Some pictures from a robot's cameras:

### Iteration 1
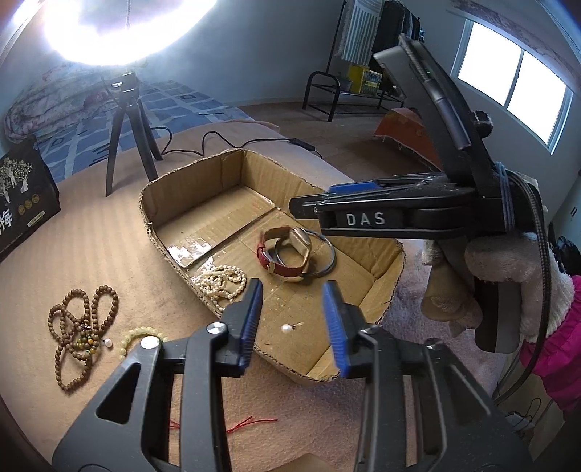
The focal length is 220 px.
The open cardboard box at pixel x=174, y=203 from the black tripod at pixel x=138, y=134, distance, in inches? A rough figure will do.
5 in
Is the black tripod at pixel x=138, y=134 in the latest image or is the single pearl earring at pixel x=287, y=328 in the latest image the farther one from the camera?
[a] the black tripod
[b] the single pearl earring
a

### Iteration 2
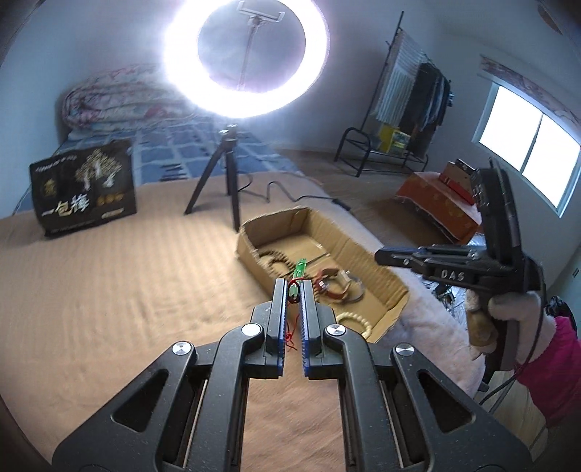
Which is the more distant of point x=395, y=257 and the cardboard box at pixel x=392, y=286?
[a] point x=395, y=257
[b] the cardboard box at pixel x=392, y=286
b
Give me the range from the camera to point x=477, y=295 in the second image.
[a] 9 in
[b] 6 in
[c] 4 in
b
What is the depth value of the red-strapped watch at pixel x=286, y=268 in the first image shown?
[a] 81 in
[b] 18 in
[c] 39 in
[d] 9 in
d
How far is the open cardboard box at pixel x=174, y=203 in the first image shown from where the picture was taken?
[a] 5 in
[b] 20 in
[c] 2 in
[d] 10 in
d
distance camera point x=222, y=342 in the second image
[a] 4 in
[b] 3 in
b
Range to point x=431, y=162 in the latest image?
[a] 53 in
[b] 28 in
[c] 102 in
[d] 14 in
c
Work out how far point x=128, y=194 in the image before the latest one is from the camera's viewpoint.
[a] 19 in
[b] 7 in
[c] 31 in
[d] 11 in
d
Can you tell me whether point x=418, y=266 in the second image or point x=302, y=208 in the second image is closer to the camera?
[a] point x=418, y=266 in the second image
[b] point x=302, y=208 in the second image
a
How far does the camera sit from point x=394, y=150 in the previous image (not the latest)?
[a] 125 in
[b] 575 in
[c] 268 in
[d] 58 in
d
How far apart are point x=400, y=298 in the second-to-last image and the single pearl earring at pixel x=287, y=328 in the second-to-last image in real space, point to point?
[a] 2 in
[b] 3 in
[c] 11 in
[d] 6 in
d
